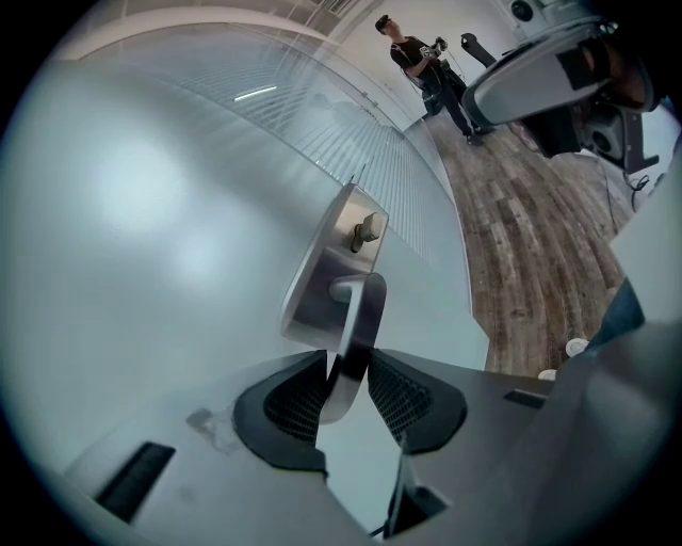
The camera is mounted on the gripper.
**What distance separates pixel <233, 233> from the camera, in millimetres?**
Around 195mm

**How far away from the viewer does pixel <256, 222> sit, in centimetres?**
Around 21.7cm

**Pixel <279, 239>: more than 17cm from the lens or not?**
Yep

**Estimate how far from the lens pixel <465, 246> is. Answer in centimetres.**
Around 101.6cm

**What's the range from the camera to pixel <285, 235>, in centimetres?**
Around 24.0cm

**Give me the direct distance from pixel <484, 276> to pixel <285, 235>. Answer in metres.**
Around 1.144m

